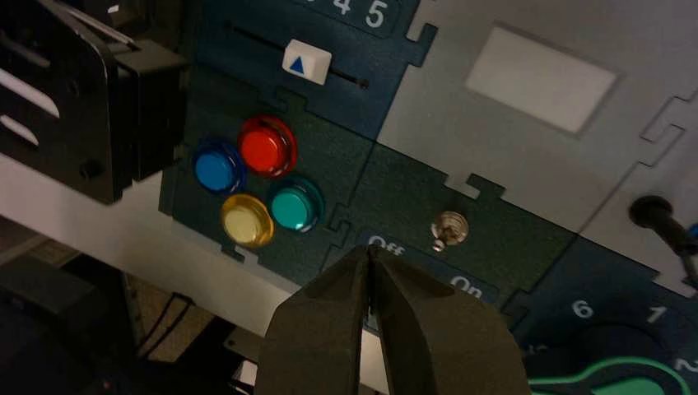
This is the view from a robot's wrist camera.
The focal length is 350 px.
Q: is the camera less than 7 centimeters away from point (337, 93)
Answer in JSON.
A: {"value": false}
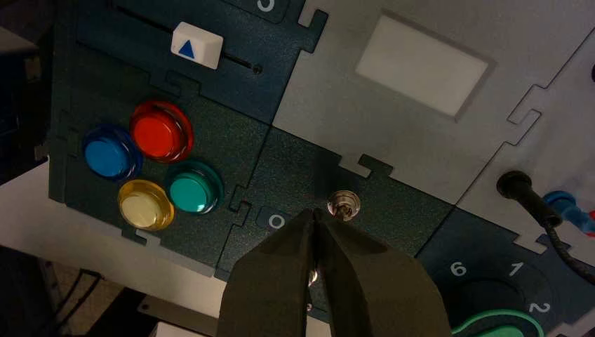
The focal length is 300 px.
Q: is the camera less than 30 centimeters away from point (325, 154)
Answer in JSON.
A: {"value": true}
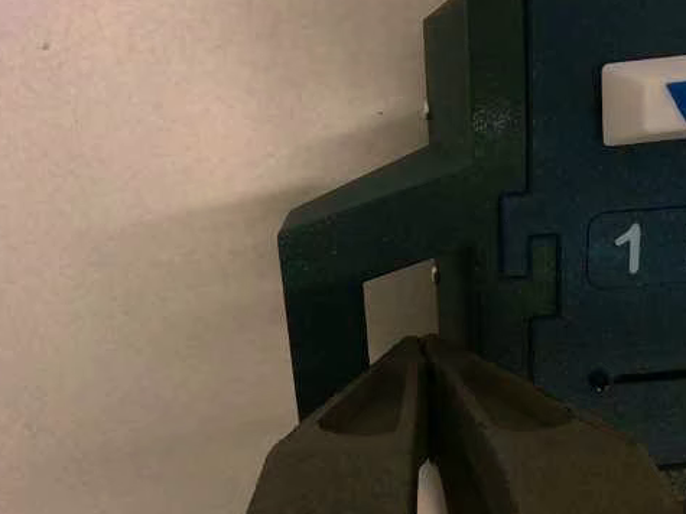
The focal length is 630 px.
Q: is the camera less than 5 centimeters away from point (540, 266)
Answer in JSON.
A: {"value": false}
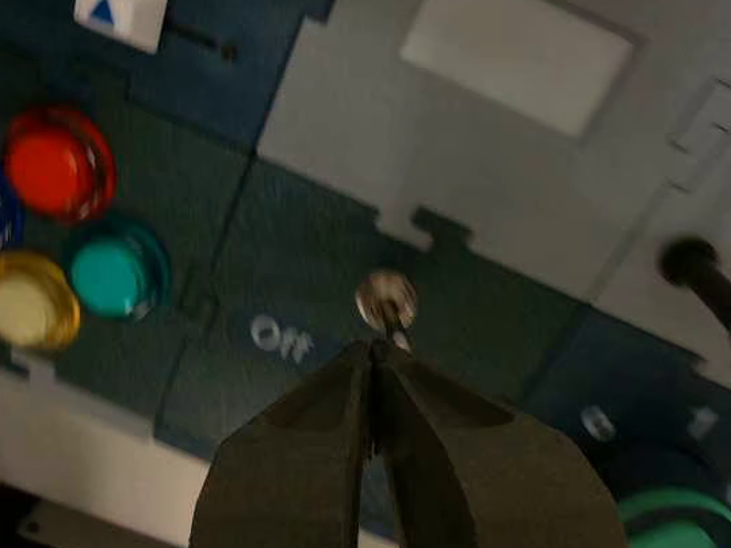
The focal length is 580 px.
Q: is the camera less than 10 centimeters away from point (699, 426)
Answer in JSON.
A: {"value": false}
